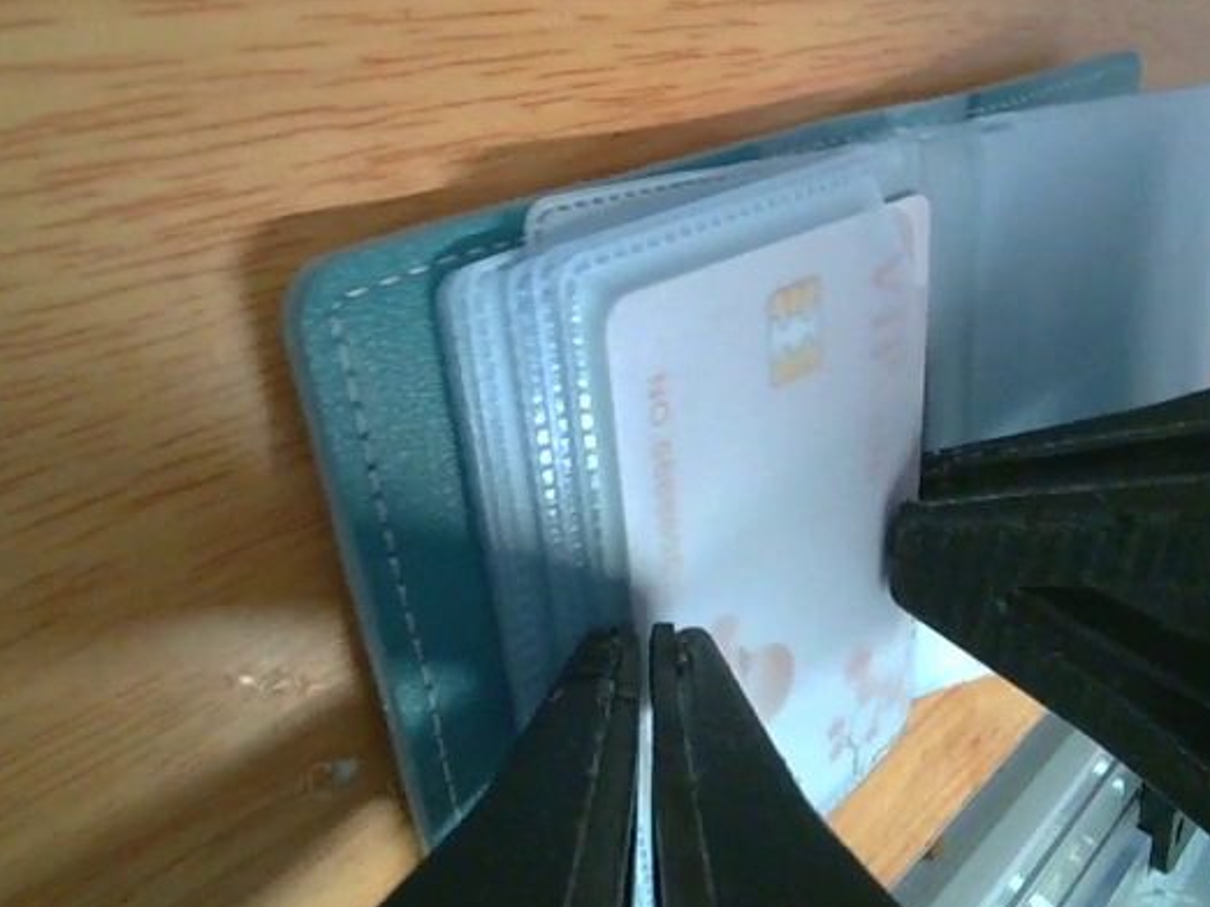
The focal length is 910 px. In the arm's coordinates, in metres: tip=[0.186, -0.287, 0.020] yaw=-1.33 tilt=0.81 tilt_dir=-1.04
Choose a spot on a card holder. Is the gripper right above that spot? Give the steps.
Card holder: at (360, 307)
Spot straight below the gripper: (645, 679)
Gap right in the picture ~ -0.025 m
Gap up in the picture ~ 0.041 m
Picture right, in the arm's axes = (cos(yaw), sin(yaw)) = (cos(-1.33), sin(-1.33)) = (0.238, -0.971)
Picture up, in the arm's axes = (-sin(yaw), cos(yaw)) = (0.971, 0.238)
Move = gap right * picture right + gap up * picture up = -0.025 * (0.238, -0.971) + 0.041 * (0.971, 0.238) = (0.034, 0.034) m
New position = tip + move = (0.186, -0.287) + (0.034, 0.034) = (0.220, -0.253) m
Distance to move = sqrt(0.034**2 + 0.034**2) = 0.048 m
Lined up (within 0.02 m)? 0.048 >= 0.02, so no
